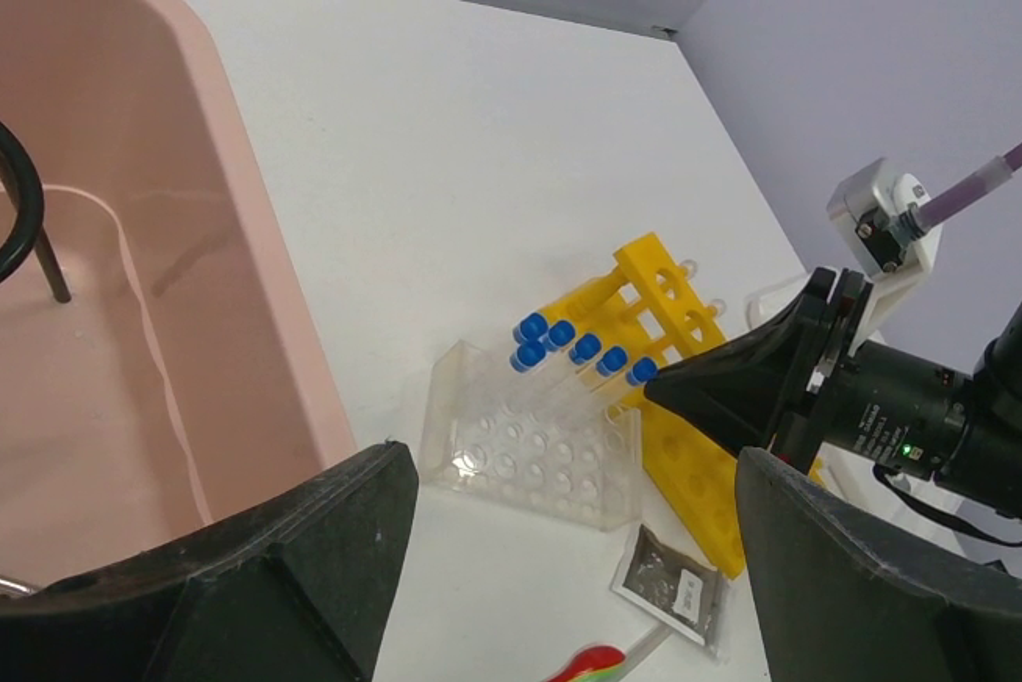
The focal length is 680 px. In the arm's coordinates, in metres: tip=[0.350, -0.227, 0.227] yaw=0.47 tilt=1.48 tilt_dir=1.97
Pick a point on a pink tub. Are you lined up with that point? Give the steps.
Pink tub: at (258, 266)
Going straight down, the gripper lands at: (289, 628)
Gap right in the picture ≈ -0.067 m
Gap up in the picture ≈ 0.071 m
Picture right, in the arm's axes = (cos(yaw), sin(yaw)) = (cos(0.47), sin(0.47)) = (0.892, 0.453)
Picture up, in the arm's axes = (-sin(yaw), cos(yaw)) = (-0.453, 0.892)
Move = gap right × picture right + gap up × picture up = -0.067 × (0.892, 0.453) + 0.071 × (-0.453, 0.892) = (-0.092, 0.033) m
New position = tip + move = (0.350, -0.227) + (-0.092, 0.033) = (0.258, -0.194) m
Distance to move = √((-0.092)² + 0.033²) = 0.098 m
Lined up (within 0.02 m)? 0.098 ≥ 0.02, so no
